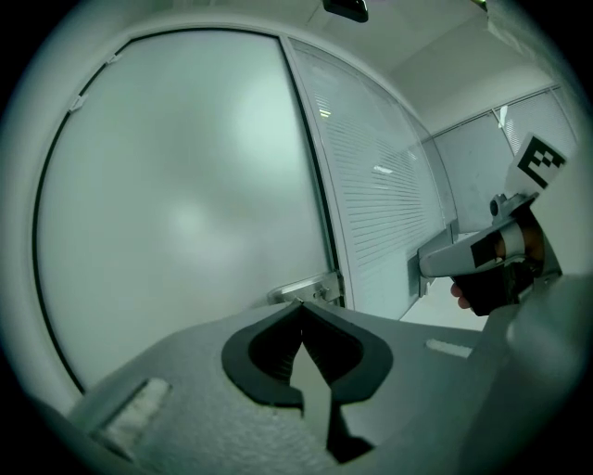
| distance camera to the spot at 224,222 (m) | 0.263 |
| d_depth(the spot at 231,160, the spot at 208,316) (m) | 0.048 |
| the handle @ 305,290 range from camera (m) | 0.304 |
